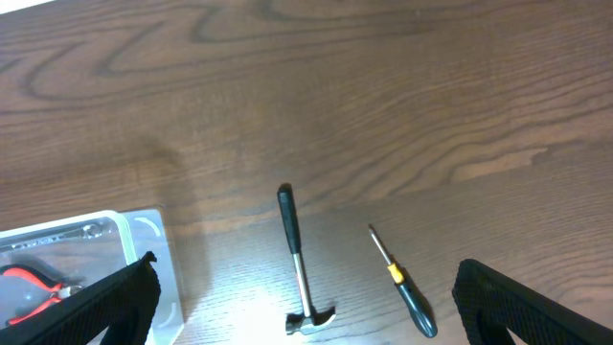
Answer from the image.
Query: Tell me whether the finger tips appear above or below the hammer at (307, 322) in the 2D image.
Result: The finger tips appear above the hammer at (307, 322) in the 2D image.
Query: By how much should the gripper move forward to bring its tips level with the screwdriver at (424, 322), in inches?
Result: Looks like 7.7 in.
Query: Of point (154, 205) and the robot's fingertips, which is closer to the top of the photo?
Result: Point (154, 205) is nearer the top of the photo than the robot's fingertips.
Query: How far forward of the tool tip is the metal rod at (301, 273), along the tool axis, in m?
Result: 0.235 m.
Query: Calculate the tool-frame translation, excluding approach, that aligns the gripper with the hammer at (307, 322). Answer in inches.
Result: It's 0.2 in right and 10.5 in down in the gripper's frame.
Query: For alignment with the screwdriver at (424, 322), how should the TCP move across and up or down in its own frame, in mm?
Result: You'd move 146 mm right and 252 mm down.
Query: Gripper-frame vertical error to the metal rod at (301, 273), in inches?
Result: The gripper should go 8.4 in down.
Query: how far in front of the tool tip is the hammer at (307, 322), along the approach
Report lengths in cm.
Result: The hammer at (307, 322): 20.6 cm.
